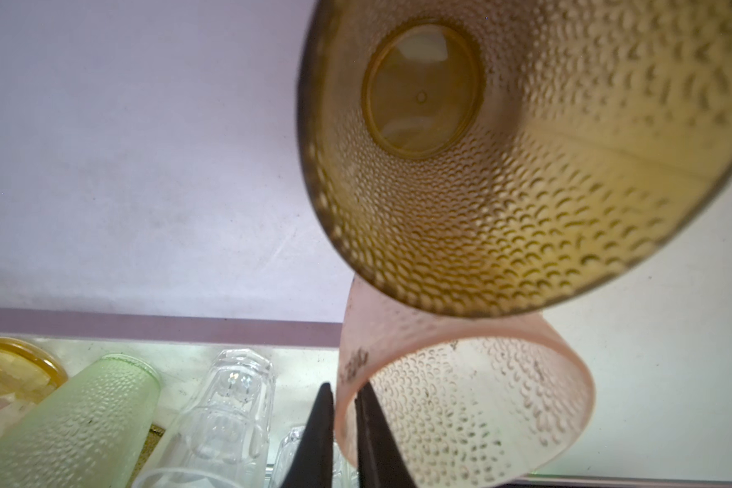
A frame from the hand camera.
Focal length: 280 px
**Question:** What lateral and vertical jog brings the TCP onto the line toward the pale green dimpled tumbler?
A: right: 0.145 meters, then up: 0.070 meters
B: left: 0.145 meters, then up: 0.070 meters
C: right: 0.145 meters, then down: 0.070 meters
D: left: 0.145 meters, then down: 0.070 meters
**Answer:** D

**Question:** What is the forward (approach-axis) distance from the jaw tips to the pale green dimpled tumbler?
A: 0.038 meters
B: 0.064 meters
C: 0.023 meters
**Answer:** C

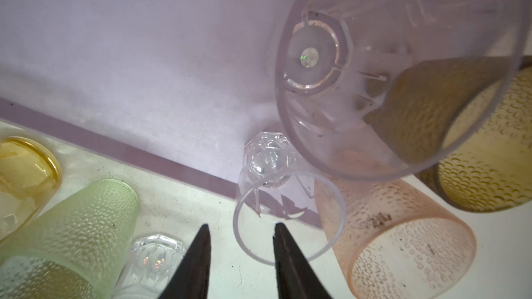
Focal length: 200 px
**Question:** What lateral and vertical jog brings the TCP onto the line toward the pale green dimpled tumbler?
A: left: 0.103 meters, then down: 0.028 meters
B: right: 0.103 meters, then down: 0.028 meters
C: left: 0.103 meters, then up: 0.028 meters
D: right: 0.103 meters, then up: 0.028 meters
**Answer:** A

